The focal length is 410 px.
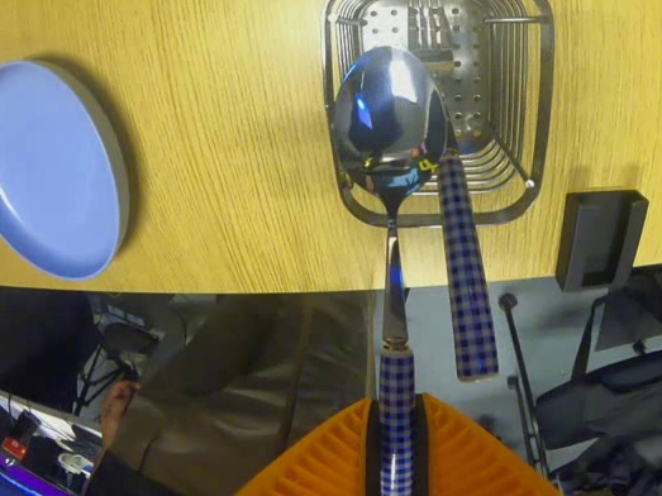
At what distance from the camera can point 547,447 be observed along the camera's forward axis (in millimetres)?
949

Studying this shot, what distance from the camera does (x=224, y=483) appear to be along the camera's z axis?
0.968 ft

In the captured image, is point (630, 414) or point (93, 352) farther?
point (93, 352)

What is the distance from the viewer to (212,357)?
514mm

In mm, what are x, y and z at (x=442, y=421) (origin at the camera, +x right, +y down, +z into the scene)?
(32, 62, 114)

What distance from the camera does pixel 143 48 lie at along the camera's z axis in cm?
23.0

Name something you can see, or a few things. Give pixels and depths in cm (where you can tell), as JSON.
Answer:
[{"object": "spoon", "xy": [390, 114]}, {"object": "holder", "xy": [510, 90], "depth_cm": 20.2}, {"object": "fork", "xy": [466, 267], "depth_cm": 13.1}, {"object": "plate", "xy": [42, 166]}]

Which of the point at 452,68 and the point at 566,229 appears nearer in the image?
the point at 452,68

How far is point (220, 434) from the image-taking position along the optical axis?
355mm

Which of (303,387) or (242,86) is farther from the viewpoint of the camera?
(303,387)

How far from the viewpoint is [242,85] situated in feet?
0.77

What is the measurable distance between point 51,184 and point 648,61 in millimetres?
463

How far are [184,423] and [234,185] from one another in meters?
0.28

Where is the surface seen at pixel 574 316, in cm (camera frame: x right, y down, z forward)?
(74.8, 25.6, 111.9)

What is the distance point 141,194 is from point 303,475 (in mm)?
272

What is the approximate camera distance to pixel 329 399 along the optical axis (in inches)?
16.89

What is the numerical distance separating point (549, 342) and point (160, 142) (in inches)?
51.86

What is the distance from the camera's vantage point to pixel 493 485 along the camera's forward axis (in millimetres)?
79
